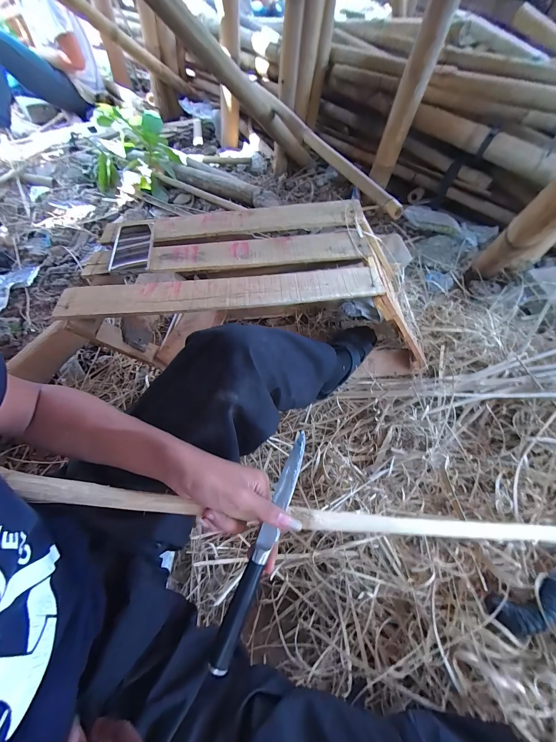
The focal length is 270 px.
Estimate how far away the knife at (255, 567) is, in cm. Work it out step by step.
Edge pixels: (304, 440), (213, 675)
Real size parallel to the image plane ≈ 25.7 cm
Size in pixels = √((304 − 213)² + (675 − 440)²) = 252 px
Distance = focal length × real size / size in pixels = 270 × 25.7 / 252 = 27.5 cm
